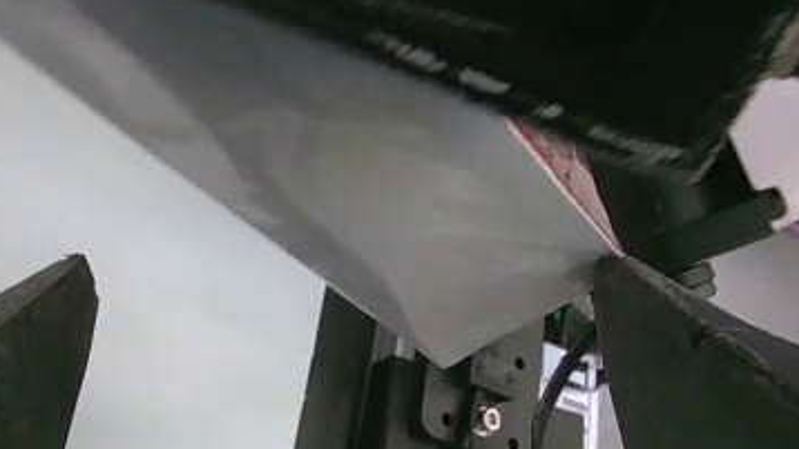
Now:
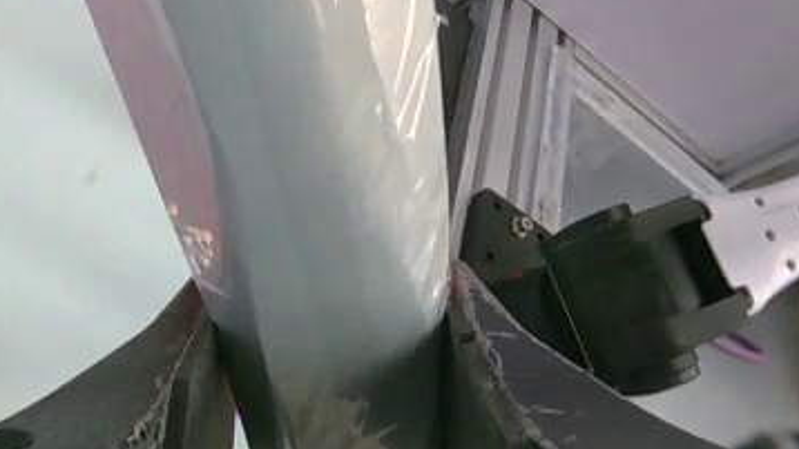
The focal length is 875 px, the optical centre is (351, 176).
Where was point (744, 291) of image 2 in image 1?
[773, 193]
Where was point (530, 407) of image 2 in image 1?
on the gripper
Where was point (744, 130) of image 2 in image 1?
out of view
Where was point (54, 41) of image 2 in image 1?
out of view
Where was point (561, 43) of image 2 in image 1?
out of view
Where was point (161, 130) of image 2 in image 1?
moved
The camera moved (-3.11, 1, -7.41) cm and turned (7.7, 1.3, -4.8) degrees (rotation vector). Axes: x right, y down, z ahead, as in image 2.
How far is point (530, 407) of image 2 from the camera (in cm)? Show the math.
Same point in image 1: it moves with the camera, so can't triangulate
Estimated depth ≈ 8.5 cm
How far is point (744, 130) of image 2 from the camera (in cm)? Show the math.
Same point in image 1: out of view, so can't triangulate
Estimated depth ≈ 75.2 cm
